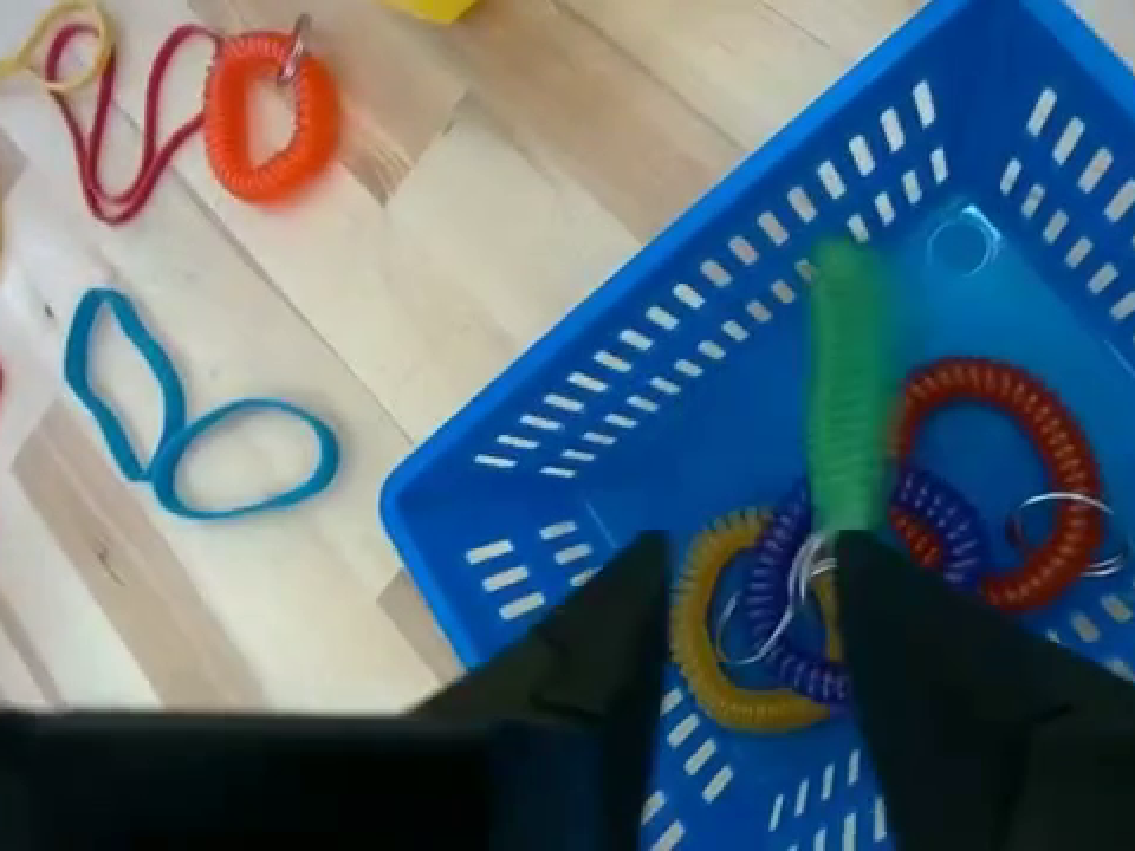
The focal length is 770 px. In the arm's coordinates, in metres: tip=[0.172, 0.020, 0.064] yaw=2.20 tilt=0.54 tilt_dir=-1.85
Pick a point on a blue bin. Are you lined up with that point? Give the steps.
Blue bin: pixel (1095, 263)
Going straight down, the gripper lands at: (839, 525)
Offset right in the picture ≈ 0.054 m
Offset up in the picture ≈ 0.054 m
Picture right, in the arm's axes = (cos(yaw), sin(yaw)) = (cos(2.20), sin(2.20)) = (-0.589, 0.808)
Picture up, in the arm's axes = (-sin(yaw), cos(yaw)) = (-0.808, -0.589)
Move = offset right * picture right + offset up * picture up = 0.054 * (-0.589, 0.808) + 0.054 * (-0.808, -0.589) = (-0.075, 0.012) m
New position = tip + move = (0.172, 0.020) + (-0.075, 0.012) = (0.097, 0.032) m
Distance to move = sqrt((-0.075)^2 + 0.012^2) = 0.076 m
Lined up (within 0.02 m)? 0.076 >= 0.02, so no
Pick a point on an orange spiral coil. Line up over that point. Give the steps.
Orange spiral coil: pixel (266, 180)
Going straight down, the gripper lands at: (839, 525)
Offset right in the picture ≈ -0.174 m
Offset up in the picture ≈ 0.103 m
Picture right, in the arm's axes = (cos(yaw), sin(yaw)) = (cos(2.20), sin(2.20)) = (-0.589, 0.808)
Picture up, in the arm's axes = (-sin(yaw), cos(yaw)) = (-0.808, -0.589)
Move = offset right * picture right + offset up * picture up = -0.174 * (-0.589, 0.808) + 0.103 * (-0.808, -0.589) = (0.019, -0.201) m
New position = tip + move = (0.172, 0.020) + (0.019, -0.201) = (0.191, -0.181) m
Distance to move = sqrt(0.019^2 + (-0.201)^2) = 0.202 m
Already lined up (within 0.02 m)? 0.202 >= 0.02, so no
